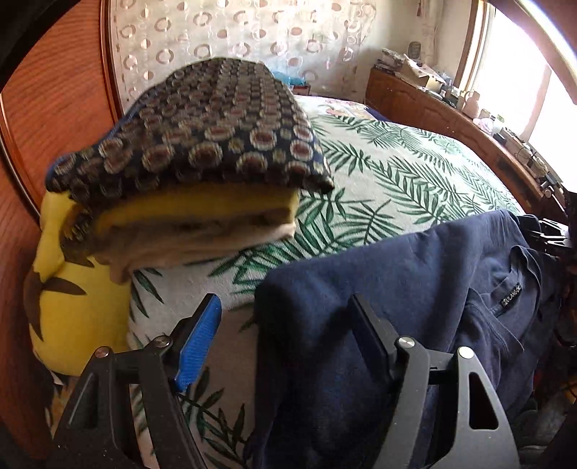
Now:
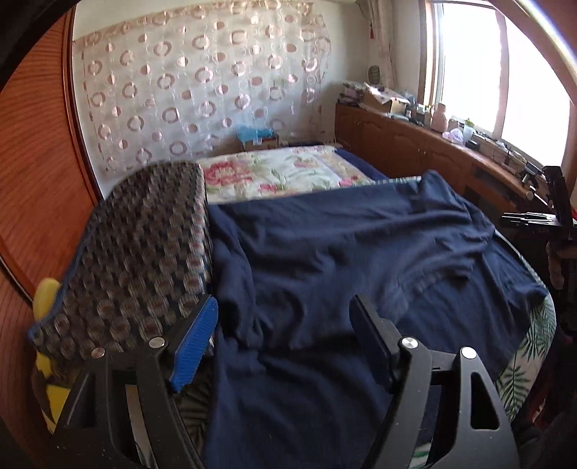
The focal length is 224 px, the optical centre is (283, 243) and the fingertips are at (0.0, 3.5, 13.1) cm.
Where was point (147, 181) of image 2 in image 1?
[217, 67]
